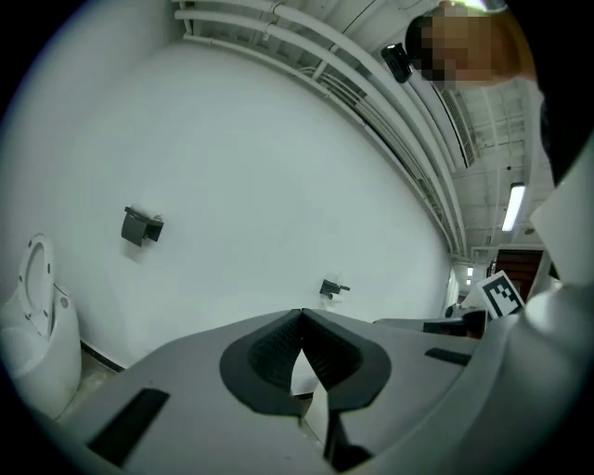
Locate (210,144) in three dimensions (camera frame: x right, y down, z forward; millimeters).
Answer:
(-476, -508, 600)

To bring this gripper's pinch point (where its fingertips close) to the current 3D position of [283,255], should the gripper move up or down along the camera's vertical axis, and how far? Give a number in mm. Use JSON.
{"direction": "down", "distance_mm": 45}

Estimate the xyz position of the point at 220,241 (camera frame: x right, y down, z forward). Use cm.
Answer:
(-38.7, 1.8, 64.3)

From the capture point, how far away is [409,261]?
4.615 ft

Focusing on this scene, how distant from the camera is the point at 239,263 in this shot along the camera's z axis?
2.236 ft

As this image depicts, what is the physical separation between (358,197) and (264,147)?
77.1 centimetres

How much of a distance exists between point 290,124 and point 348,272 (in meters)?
1.12

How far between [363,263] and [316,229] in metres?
0.51

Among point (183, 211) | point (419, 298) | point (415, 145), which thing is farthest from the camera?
point (419, 298)

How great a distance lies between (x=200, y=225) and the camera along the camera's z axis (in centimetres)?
60.2

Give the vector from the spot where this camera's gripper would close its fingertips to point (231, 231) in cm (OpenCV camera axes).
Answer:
(-34.5, -8.7, 55.6)

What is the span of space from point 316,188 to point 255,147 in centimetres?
44.2

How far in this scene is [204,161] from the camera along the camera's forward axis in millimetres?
596

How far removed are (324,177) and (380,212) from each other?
65.1cm

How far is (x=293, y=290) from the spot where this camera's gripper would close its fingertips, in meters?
0.74

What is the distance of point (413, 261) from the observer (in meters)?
1.46

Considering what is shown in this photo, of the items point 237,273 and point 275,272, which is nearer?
point 237,273

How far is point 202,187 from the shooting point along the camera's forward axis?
1.969ft

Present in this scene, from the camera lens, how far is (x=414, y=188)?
153.3cm

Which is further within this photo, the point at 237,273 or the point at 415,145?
the point at 415,145

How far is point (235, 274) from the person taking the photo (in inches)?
26.40

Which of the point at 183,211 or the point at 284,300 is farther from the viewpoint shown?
the point at 284,300

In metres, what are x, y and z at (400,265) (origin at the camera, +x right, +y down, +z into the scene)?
(1.098, 0.299, 1.307)

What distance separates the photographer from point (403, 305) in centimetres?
136.6

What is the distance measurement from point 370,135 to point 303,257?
1.41 meters

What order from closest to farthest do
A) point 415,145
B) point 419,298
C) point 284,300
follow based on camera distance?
point 284,300, point 415,145, point 419,298

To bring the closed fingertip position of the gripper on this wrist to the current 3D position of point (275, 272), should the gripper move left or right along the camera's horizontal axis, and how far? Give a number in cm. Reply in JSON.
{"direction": "left", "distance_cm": 13.7}
